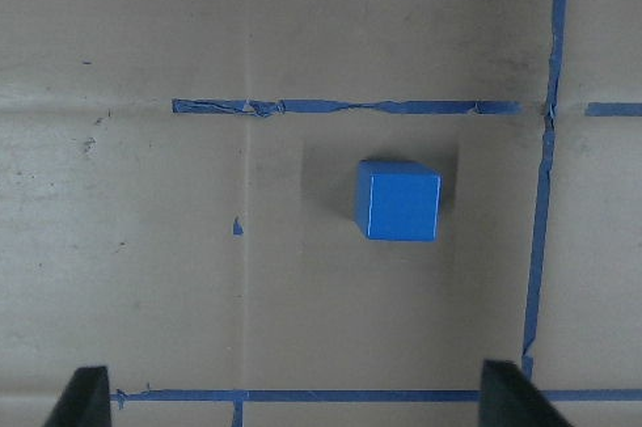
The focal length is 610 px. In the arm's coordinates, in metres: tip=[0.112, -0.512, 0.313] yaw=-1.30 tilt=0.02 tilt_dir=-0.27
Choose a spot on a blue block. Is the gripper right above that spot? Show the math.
Blue block: at (396, 203)
Going straight down, the gripper lands at: (259, 193)
Gap right in the picture ≈ 0.093 m
Gap up in the picture ≈ 0.000 m
Picture right, in the arm's axes = (cos(yaw), sin(yaw)) = (cos(-1.30), sin(-1.30)) = (0.267, -0.964)
Picture up, in the arm's axes = (-sin(yaw), cos(yaw)) = (0.964, 0.267)
Move = gap right × picture right + gap up × picture up = 0.093 × (0.267, -0.964) + 0.000 × (0.964, 0.267) = (0.025, -0.090) m
New position = tip + move = (0.112, -0.512) + (0.025, -0.090) = (0.137, -0.602) m
Length of the move = √(0.025² + (-0.090)²) = 0.093 m
Lined up (within 0.02 m)? 0.093 ≥ 0.02, so no
